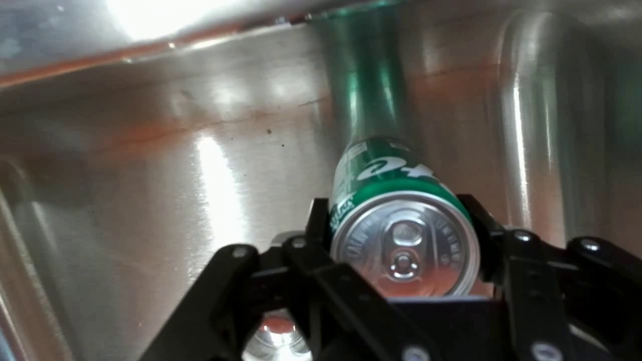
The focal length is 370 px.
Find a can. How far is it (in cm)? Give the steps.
Position in the image: (404, 237)
Endpoints: (330, 218), (468, 215)
Size in pixels = √((468 - 330)² + (218 - 215)²) = 138 px
True size ≈ 5.0 cm
Depth = focal length · true size / size in pixels = 370 · 5.0 / 138 = 13.4 cm
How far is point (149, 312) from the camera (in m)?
0.27
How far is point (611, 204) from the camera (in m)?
0.17
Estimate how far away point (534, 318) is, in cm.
8.0
